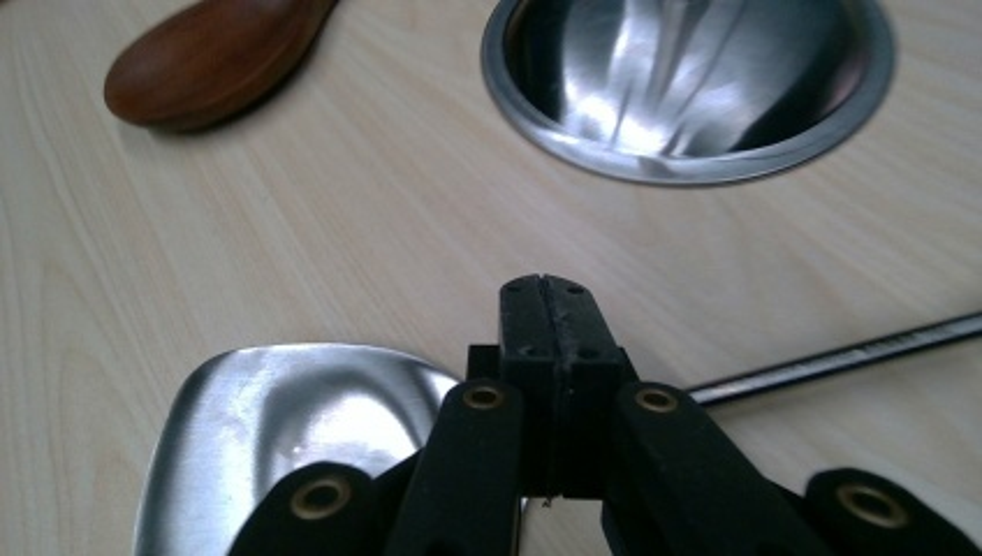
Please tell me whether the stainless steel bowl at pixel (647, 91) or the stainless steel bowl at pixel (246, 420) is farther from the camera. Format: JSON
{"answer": "stainless steel bowl at pixel (647, 91)"}
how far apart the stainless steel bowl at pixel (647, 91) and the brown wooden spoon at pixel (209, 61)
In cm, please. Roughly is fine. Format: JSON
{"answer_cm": 17}
